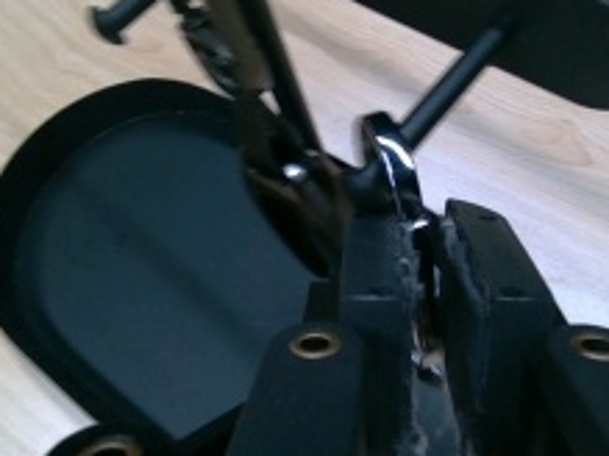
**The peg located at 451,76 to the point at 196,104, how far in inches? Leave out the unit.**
10.4

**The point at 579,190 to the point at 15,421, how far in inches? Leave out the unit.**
11.6

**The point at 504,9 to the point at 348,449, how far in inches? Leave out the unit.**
3.1

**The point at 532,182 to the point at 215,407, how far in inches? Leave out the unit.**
7.3

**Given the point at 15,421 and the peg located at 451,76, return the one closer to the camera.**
peg located at 451,76

